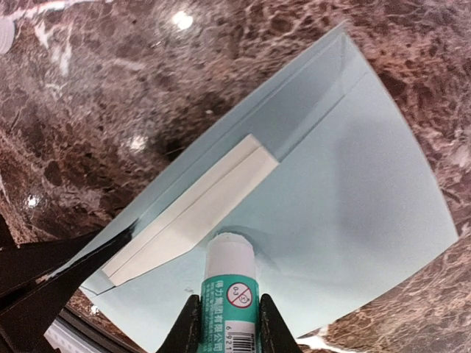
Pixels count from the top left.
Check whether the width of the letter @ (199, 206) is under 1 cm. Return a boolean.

false

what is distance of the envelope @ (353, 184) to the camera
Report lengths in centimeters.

9.3 cm

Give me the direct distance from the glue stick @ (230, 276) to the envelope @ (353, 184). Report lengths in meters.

0.060 m

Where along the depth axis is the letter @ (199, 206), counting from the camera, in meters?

0.110 m

